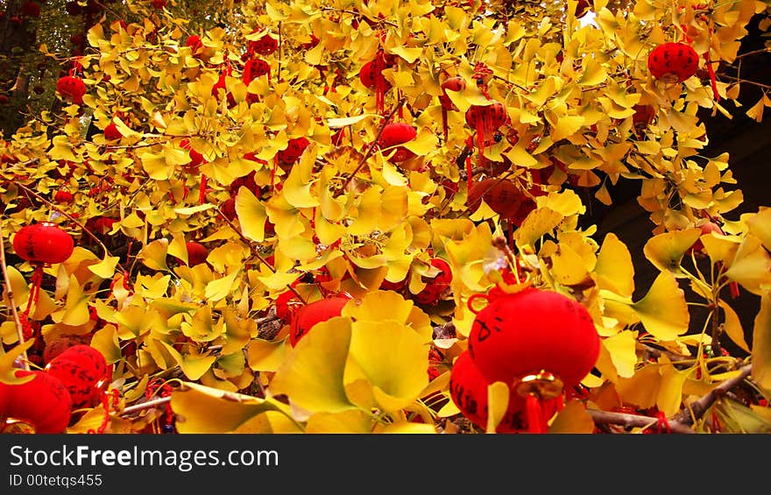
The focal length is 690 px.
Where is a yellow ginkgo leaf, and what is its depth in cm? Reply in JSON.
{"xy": [215, 408], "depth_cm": 43.2}
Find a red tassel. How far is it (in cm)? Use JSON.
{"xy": [711, 76], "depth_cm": 86.0}
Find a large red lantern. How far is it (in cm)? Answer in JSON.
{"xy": [534, 343], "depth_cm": 42.8}
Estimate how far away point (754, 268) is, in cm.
49.5
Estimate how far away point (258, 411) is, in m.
0.43
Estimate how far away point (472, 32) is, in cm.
92.0
